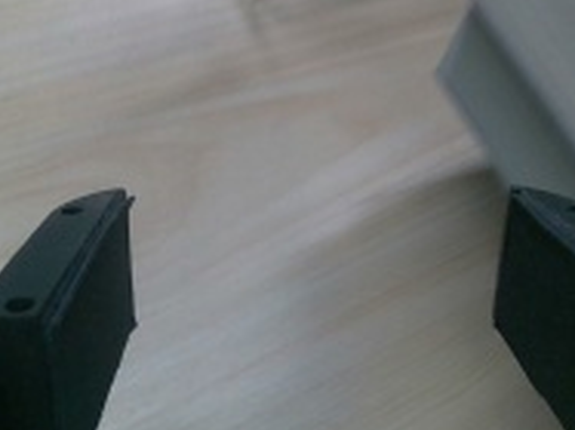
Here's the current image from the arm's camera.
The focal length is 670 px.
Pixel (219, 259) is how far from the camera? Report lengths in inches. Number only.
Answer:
6.8
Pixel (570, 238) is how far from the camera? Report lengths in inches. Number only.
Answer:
3.4
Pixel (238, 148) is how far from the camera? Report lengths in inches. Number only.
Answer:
7.5
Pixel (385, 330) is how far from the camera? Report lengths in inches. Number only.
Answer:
6.7
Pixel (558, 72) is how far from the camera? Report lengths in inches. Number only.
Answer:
5.0
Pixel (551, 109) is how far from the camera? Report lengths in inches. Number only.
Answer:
5.2
